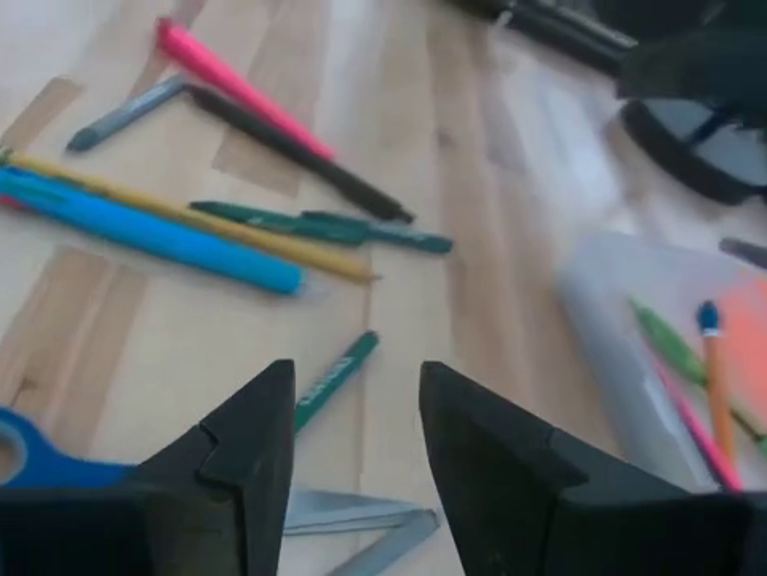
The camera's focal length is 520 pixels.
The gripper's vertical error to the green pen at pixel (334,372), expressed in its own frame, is 1.9in down.
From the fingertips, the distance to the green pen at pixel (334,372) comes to 3.9in.
